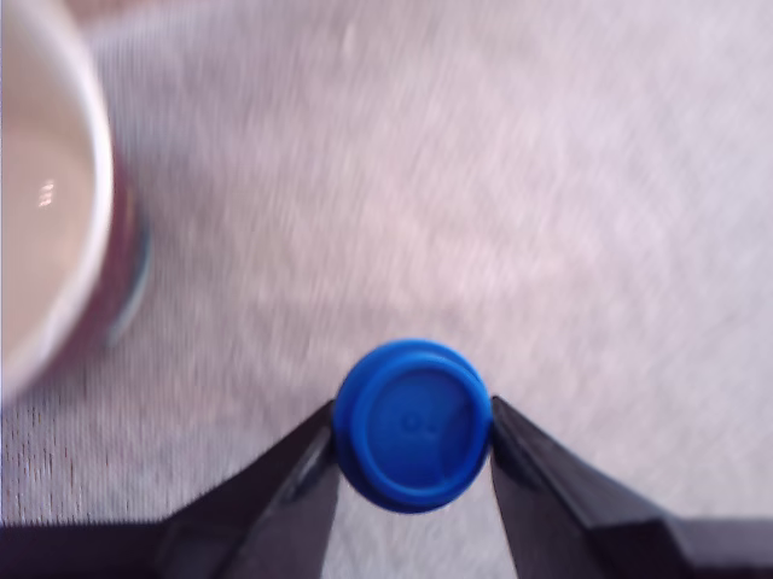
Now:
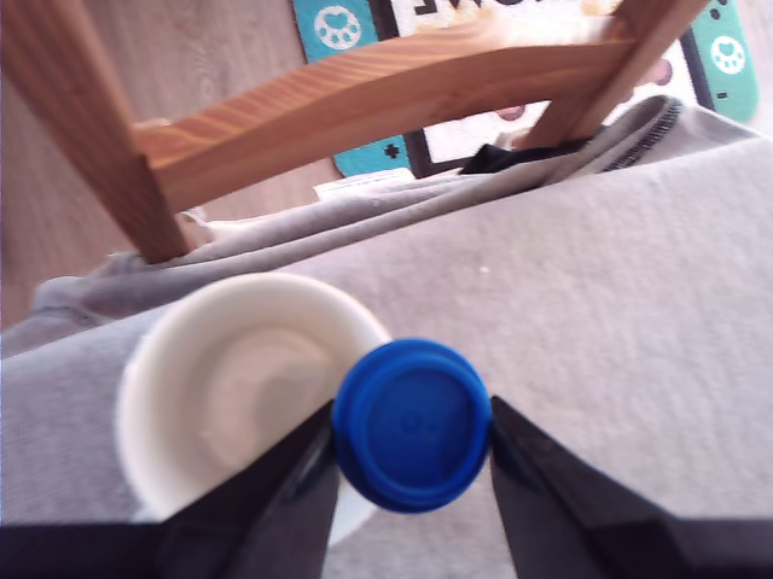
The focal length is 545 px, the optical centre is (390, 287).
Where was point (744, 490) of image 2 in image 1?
[660, 406]
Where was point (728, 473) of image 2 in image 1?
[641, 389]
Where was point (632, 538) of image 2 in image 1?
on the gripper
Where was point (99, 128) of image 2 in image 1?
out of view
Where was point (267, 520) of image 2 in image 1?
on the gripper
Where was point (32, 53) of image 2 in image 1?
out of view
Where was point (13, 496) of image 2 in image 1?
out of view
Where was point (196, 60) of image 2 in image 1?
out of view
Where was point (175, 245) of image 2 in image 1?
out of view
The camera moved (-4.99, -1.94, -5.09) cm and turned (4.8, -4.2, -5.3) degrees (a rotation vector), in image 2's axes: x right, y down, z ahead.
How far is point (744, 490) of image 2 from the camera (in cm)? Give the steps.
Same point in image 1: (660, 406)
Lens distortion: small
With the camera's turn undone = (660, 406) rotated by (-4.8, 4.2, 5.3) degrees = (704, 489)
Shift in x = 704 − 744 = -40 px
Pixels from centre = 704 − 390 = 314 px
Depth = (focal length × move right − pixels from centre × move ahead) ÷ shift = (545 × (-4.99) − 314 × (-5.09)) ÷ (-40) = (-2719.55 − (-1598.26)) ÷ (-40) = -1121.29 ÷ (-40) = 28.0 cm
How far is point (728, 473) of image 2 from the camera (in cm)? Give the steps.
Same point in image 1: (641, 389)
Lens distortion: small
With the camera's turn undone = (641, 389) rotated by (-4.8, 4.2, 5.3) degrees = (684, 468)
Shift in x = 684 − 728 = -44 px
Pixels from centre = 684 − 390 = 294 px
Depth = (focal length × move right − pixels from centre × move ahead) ÷ shift = (545 × (-4.99) − 294 × (-5.09)) ÷ (-44) = (-2719.55 − (-1496.46)) ÷ (-44) = -1223.09 ÷ (-44) = 27.8 cm
